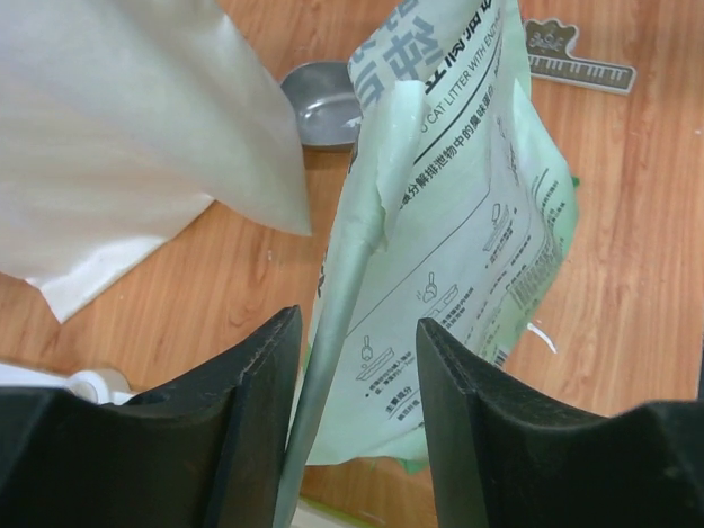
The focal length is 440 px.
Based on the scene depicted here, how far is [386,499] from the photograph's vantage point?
34.5cm

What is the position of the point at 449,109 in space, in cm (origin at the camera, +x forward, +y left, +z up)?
(16.5, -3.7, 5.8)

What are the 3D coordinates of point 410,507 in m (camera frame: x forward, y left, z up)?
(0.340, -0.046, -0.190)

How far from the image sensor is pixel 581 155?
356 millimetres

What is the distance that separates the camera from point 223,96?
0.849 ft

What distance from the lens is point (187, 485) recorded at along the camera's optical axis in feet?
0.191

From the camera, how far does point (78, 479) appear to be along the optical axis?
0.125ft

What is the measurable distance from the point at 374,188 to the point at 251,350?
0.054 metres

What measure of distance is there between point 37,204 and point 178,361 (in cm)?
17.6

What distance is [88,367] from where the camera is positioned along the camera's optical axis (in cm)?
43.6

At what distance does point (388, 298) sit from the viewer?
0.632 feet

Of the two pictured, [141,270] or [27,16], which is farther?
[141,270]

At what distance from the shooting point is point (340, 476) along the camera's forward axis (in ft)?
1.172

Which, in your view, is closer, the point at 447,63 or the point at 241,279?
the point at 447,63

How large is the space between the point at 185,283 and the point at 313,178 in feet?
0.525

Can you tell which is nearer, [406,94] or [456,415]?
[456,415]

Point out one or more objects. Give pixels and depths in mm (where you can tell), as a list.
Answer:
- green printed bag (465,230): 194 mm
- white cloth bag (128,141)

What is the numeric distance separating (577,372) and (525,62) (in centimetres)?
22.6
